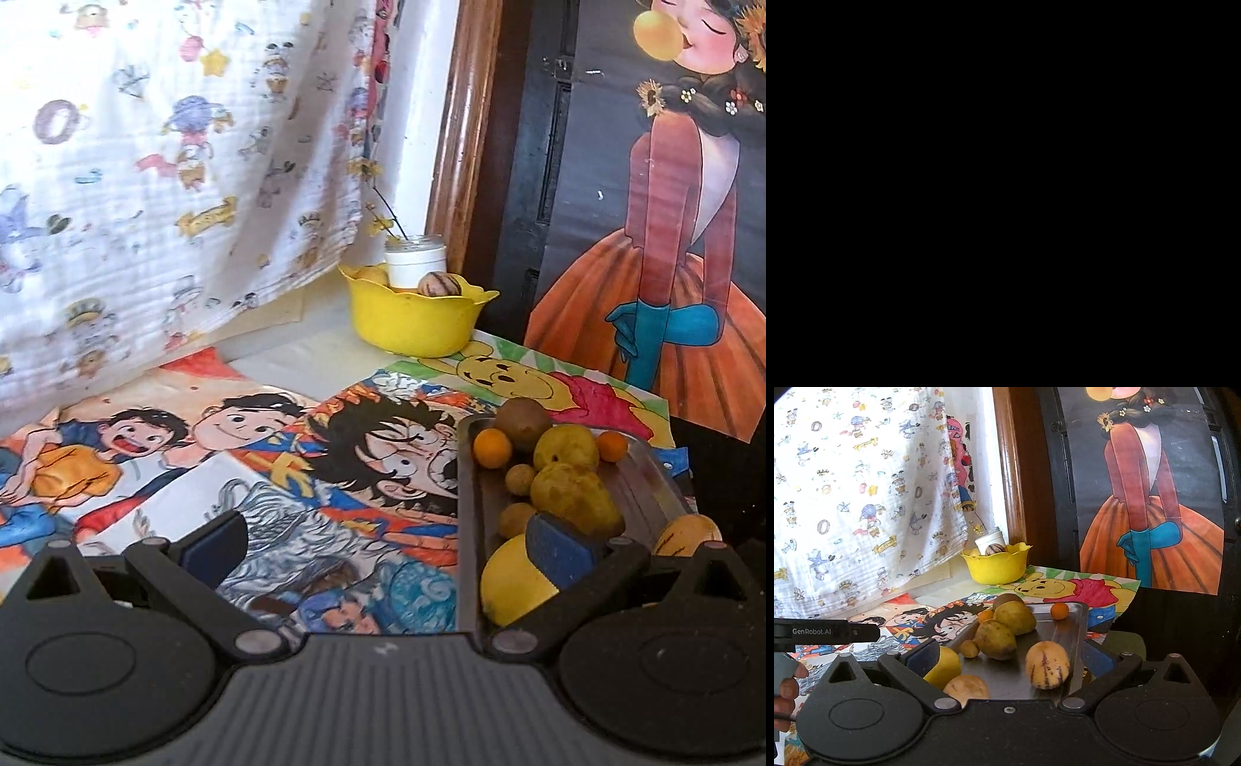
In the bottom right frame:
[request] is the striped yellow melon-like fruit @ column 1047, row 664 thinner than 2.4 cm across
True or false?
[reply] False.
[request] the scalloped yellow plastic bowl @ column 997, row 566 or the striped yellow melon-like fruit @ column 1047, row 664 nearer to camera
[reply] The striped yellow melon-like fruit.
